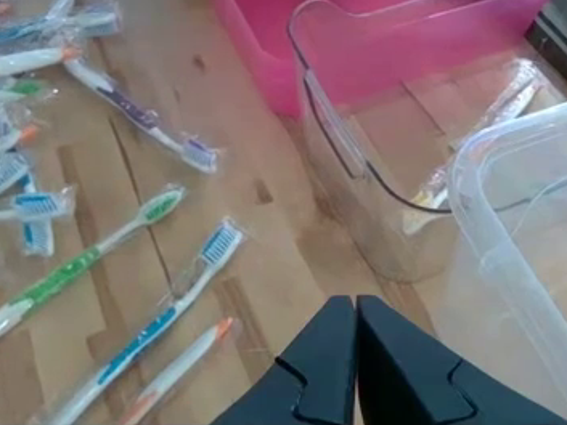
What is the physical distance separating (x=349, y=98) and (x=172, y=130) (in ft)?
0.46

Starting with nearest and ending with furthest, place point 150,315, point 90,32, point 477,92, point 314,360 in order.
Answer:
point 314,360 < point 150,315 < point 477,92 < point 90,32

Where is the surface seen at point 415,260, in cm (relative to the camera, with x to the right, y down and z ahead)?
(8.8, 3.2, 34.5)

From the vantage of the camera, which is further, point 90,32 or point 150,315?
point 90,32

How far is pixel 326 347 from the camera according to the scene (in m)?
0.08

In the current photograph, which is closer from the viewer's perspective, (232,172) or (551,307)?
(551,307)

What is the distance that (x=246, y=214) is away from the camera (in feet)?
1.21

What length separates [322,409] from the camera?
6.0cm

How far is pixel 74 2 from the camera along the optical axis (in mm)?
491

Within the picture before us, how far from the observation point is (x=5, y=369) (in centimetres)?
31.3

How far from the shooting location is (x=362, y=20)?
1.149 ft

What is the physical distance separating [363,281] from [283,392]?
280 millimetres

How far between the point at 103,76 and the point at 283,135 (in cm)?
15.5

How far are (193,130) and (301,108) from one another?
8.8 cm

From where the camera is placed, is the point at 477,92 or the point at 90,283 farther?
the point at 477,92

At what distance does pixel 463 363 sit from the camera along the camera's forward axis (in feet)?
0.24

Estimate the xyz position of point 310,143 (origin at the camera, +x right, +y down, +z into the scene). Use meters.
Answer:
(0.021, -0.051, 0.388)

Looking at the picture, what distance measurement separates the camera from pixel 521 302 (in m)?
0.18

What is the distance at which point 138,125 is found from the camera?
0.41 meters

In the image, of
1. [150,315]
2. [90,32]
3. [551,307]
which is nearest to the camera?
[551,307]

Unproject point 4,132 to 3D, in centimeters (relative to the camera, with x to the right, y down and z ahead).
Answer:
(-20.7, -5.9, 40.1)

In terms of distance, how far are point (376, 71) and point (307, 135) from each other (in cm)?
7.4

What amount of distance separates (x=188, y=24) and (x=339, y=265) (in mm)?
266
